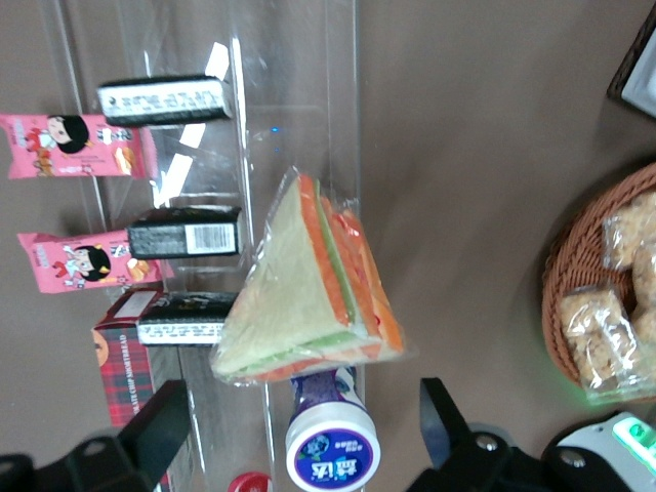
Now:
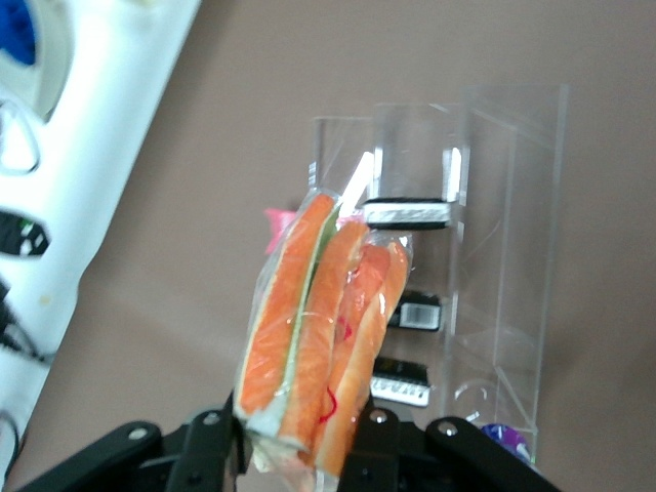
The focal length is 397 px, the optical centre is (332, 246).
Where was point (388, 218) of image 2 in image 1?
[141, 109]
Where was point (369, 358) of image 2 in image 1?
moved
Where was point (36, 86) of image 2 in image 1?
out of view
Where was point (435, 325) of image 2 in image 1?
[232, 246]
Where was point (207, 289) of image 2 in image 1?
out of view
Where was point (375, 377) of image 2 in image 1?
[170, 323]
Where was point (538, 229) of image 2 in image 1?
[365, 115]
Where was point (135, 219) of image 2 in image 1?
out of view
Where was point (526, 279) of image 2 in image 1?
[357, 176]
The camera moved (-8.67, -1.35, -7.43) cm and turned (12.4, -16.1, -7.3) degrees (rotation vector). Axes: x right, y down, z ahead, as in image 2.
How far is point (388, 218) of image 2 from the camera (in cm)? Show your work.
Same point in image 1: (141, 109)
Lens distortion: small
Corrected for the turn = (141, 109) rotated by (-12.4, 16.1, 7.3) degrees = (282, 194)
Parallax in x = 282 − 388 = -106 px
Pixels from centre = 282 − 332 = -50 px
Depth = (focal length × move right − pixels from centre × move ahead) / parallax = (397 × (-8.67) − (-50) × (-7.43)) / (-106) = (-3441.99 − 371.5) / (-106) = -3813.49 / (-106) = 36.0 cm
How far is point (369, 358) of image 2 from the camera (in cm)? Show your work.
Same point in image 1: it moved, so can't triangulate
Depth ≈ 12.5 cm
